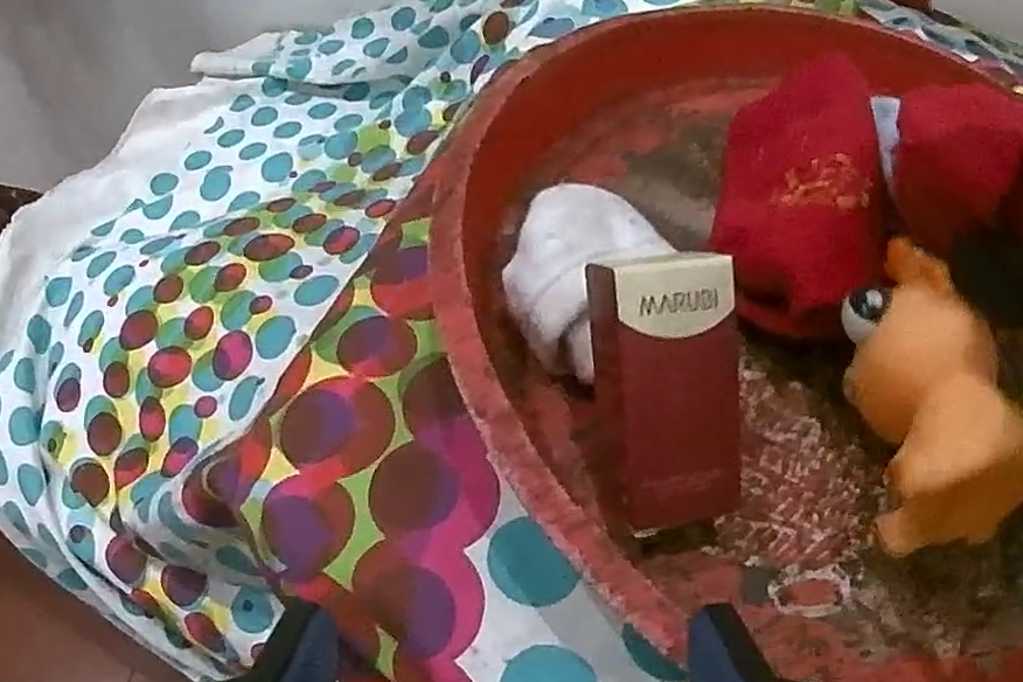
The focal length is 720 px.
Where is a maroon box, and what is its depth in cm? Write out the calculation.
Position in the image: (668, 398)
Edges: (663, 254), (665, 530)
Apparent size = sqrt((665 - 663)^2 + (530 - 254)^2) = 276 px
True size: about 6.3 cm
Distance from the camera = focal length * true size / apparent size = 720 * 6.3 / 276 = 16.4 cm
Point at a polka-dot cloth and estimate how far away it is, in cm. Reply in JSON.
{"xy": [148, 363], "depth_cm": 34.2}
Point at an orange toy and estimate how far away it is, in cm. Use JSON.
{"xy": [943, 410], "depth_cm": 15.4}
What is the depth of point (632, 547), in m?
0.180
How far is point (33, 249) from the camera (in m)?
0.426
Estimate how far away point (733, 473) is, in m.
0.162
